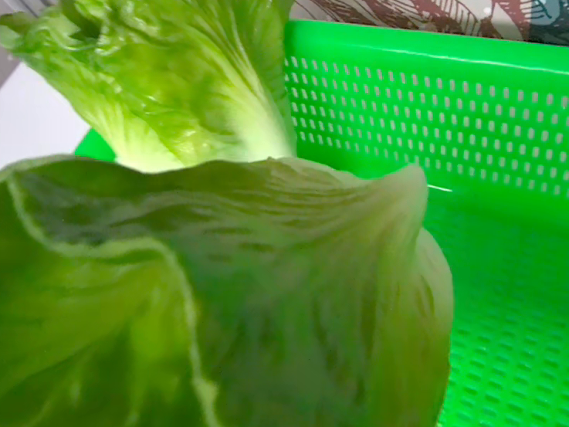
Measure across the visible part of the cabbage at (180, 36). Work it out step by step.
Actual size ≈ 13.5 cm
Opposite edges: (14, 54), (284, 25)
Apparent size = √((284 - 14)² + (54 - 25)²) = 272 px
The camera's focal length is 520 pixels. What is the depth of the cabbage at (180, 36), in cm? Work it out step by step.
Distance from the camera = focal length · actual size / apparent size = 520 · 13.5 / 272 = 25.8 cm
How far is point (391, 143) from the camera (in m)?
0.34
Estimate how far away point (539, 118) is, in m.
0.28
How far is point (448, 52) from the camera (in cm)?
27.7
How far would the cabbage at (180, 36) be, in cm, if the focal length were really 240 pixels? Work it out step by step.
Distance from the camera = focal length · actual size / apparent size = 240 · 13.5 / 272 = 11.9 cm
